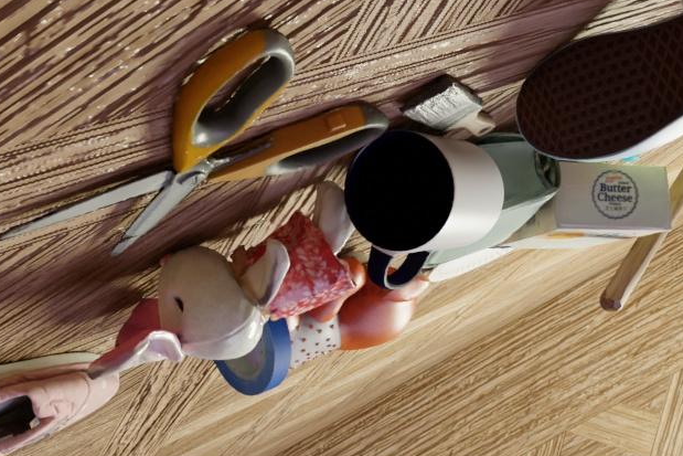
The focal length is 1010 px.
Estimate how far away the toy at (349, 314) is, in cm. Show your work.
Edge pixels: (285, 321), (431, 284)
True span across the line of sight: about 13.6 cm
Span in pixels = sqrt((431 - 285)^2 + (321 - 284)^2) = 151 px
Distance from the camera = focal length * true span / span in pixels = 1010 * 13.6 / 151 = 91.0 cm
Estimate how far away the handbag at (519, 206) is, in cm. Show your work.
Edge pixels: (492, 133), (436, 267)
True span across the line of sight: about 11.8 cm
Span in pixels = sqrt((492 - 436)^2 + (267 - 133)^2) = 145 px
Distance from the camera = focal length * true span / span in pixels = 1010 * 11.8 / 145 = 82.2 cm
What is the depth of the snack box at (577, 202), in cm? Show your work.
Edge pixels: (521, 226), (671, 225)
True span across the line of sight: about 13.7 cm
Span in pixels = sqrt((671 - 521)^2 + (226 - 225)^2) = 150 px
Distance from the camera = focal length * true span / span in pixels = 1010 * 13.7 / 150 = 92.2 cm
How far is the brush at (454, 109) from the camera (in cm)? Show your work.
Edge pixels: (413, 91), (494, 129)
True span across the line of sight: about 6.0 cm
Span in pixels = sqrt((494 - 413)^2 + (129 - 91)^2) = 89 px
Distance from the camera = focal length * true span / span in pixels = 1010 * 6.0 / 89 = 68.1 cm
